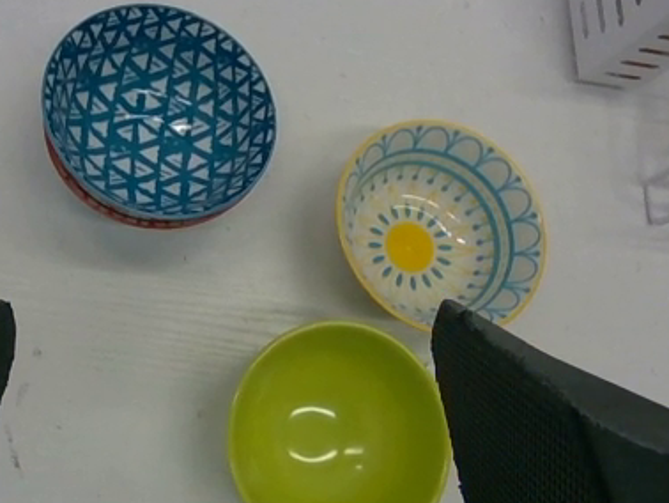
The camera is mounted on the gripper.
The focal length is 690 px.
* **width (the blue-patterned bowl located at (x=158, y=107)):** 0.115 m.
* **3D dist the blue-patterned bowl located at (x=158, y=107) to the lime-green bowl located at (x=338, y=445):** 0.210 m.
